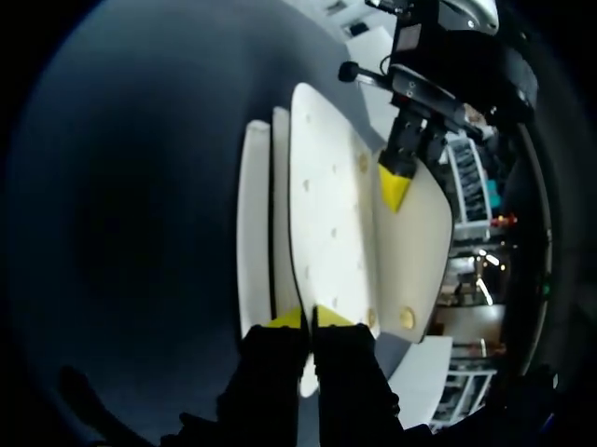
> Where along the depth axis is the bag at pixel (326, 206), counting from the camera in centimeters? Use a full sentence.
Relative to the camera, the bag at pixel (326, 206) sits at a depth of 14 centimeters.
> Distance of the surface at (395, 316) from the lens in centimeters? Use a full sentence.
In this image, the depth of the surface at (395, 316) is roughly 16 centimeters.
> Find the distance between the surface at (187, 182) and the camera. (in centimeters) Use a full sentence.
The surface at (187, 182) is at a depth of 11 centimeters.
> Would the surface at (285, 91) be farther from the viewpoint than the surface at (217, 164)?
yes
> does the camera sit more than 400 centimeters from the surface at (477, 240)
no
